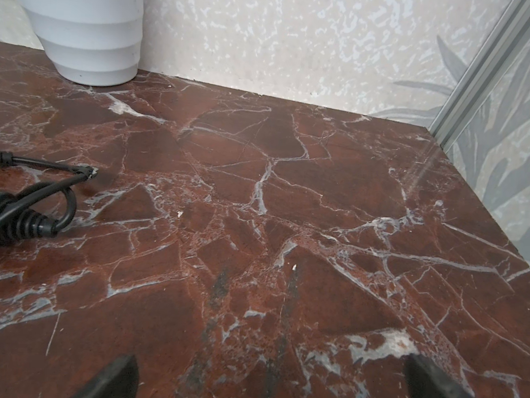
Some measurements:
Q1. In which lateral direction, left or right, does the flower pot at <81, 3> sit relative to the gripper?
A1. left

Q2. My hand camera: how far up or down to the flower pot at <81, 3> from my aim, in cm?
A2. up by 13.7

Q3. What's the approach distance from the fingertips to the flower pot at <81, 3>, in cm?
A3. 25.0

